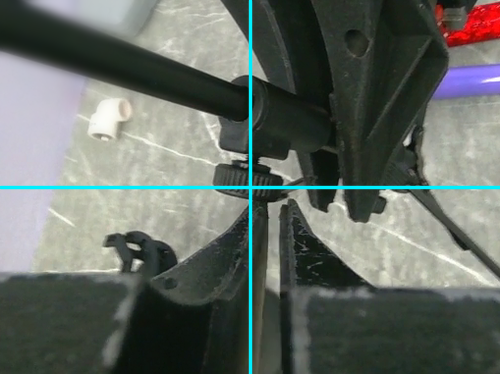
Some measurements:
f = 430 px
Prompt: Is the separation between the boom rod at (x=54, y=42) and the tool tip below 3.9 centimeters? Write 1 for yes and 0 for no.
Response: 0

